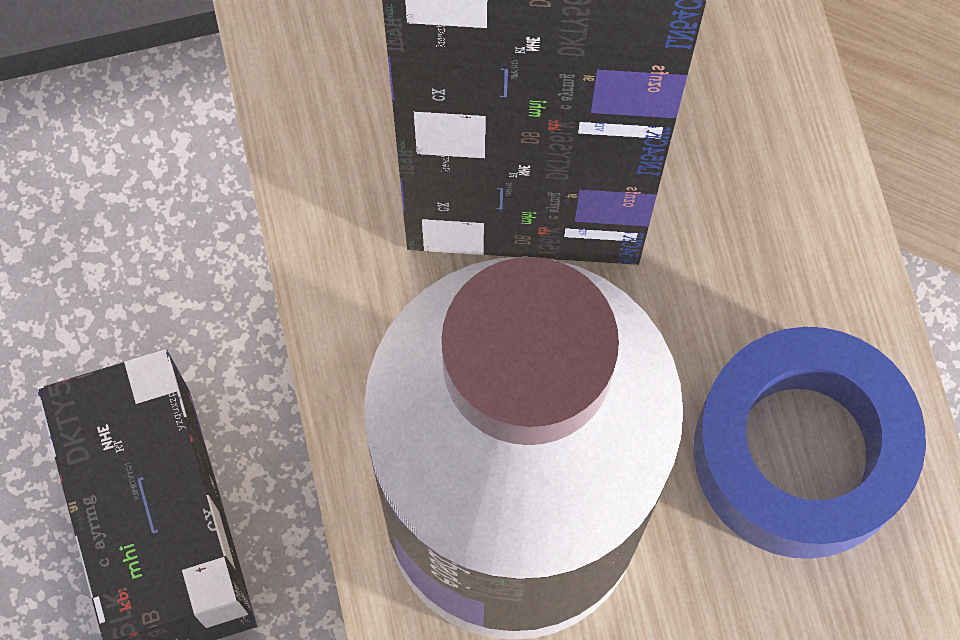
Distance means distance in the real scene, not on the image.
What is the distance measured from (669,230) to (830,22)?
31.7 cm

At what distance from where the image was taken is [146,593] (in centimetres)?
81.2

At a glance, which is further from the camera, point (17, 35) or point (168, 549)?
point (17, 35)

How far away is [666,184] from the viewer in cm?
48.5

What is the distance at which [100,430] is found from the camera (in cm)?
83.4

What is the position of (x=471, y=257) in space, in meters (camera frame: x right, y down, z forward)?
(-0.002, -0.016, 0.479)

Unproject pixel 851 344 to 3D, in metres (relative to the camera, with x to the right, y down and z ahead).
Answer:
(0.089, 0.006, 0.453)

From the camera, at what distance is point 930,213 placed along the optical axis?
0.89 m

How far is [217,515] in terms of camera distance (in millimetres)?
843

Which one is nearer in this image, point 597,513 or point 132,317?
point 597,513

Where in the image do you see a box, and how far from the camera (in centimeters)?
[145,504], 82.4 centimeters

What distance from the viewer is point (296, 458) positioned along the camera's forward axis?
907 millimetres

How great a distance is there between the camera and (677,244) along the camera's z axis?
0.48 meters

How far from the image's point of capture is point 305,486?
0.90 m

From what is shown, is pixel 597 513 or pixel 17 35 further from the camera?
pixel 17 35

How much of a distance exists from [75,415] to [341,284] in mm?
389

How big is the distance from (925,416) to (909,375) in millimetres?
11

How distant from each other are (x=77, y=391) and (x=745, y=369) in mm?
457
